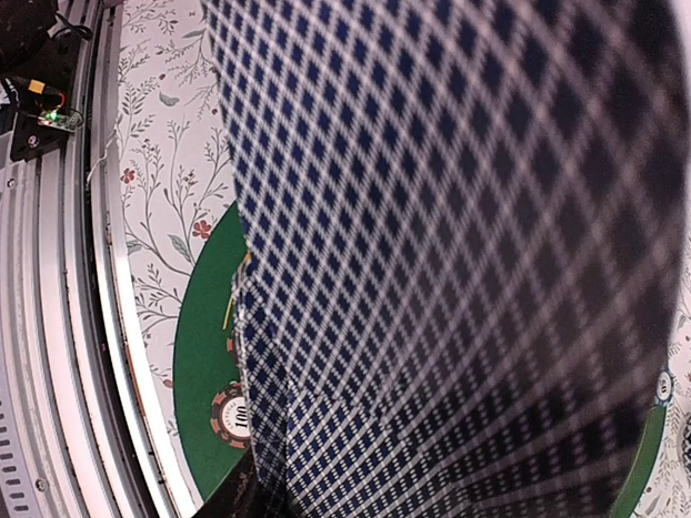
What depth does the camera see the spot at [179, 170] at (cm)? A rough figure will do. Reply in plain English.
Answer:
Seen from the camera, the spot at [179, 170] lies at a depth of 30 centimeters.
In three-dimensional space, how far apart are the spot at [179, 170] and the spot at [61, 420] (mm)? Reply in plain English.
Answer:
Measured point to point, the spot at [179, 170] and the spot at [61, 420] are 229 millimeters apart.
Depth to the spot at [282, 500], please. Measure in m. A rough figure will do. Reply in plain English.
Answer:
In camera coordinates, the spot at [282, 500] has a depth of 0.07 meters.
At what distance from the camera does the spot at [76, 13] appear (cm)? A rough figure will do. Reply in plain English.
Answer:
The distance between the lens and the spot at [76, 13] is 36 centimeters.
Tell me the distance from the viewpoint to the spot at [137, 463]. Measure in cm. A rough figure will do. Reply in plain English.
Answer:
The z-distance from the camera to the spot at [137, 463] is 23 centimeters.
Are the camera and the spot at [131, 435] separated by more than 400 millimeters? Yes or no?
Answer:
no
